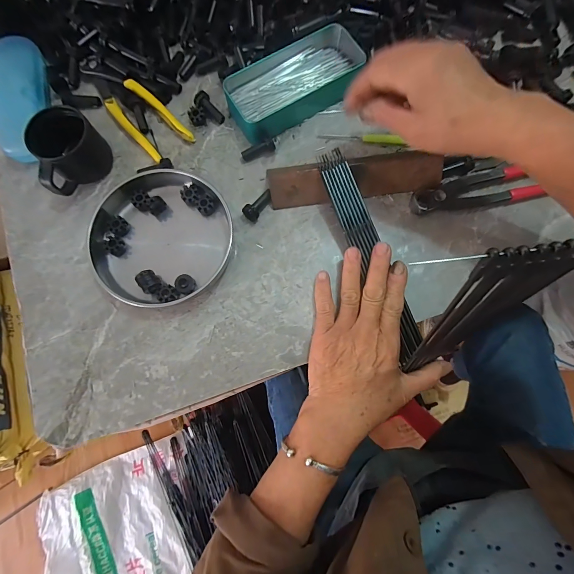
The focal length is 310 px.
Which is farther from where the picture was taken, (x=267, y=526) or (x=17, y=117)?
(x=17, y=117)

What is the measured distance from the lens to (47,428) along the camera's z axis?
29.2 centimetres

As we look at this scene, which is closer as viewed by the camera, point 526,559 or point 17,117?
point 526,559

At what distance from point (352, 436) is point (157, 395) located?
0.186 meters

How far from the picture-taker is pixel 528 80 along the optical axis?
0.350 m

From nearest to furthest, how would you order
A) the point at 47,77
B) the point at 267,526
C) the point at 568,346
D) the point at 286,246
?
the point at 267,526
the point at 286,246
the point at 47,77
the point at 568,346

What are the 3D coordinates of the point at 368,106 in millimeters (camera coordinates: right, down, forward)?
(72, -159, 271)

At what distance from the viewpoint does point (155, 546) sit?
3.203 ft

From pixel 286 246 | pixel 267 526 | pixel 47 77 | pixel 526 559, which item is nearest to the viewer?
pixel 526 559

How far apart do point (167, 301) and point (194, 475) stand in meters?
0.897

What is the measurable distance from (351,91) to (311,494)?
34.4cm

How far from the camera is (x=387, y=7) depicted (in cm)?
36.4

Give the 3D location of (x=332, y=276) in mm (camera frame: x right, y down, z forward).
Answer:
(47, -11, 316)

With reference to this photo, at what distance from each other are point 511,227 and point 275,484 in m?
0.344

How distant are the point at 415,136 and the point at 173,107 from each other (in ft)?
0.922

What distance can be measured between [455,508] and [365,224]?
27.0 cm

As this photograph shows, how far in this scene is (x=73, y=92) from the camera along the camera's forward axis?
0.373m

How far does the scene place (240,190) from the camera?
0.340 metres

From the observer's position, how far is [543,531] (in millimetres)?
200

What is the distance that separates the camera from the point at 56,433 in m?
0.292

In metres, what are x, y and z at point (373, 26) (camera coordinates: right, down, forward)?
(0.104, -0.311, 0.367)

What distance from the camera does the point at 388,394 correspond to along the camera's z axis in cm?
26.7

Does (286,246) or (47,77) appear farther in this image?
(47,77)
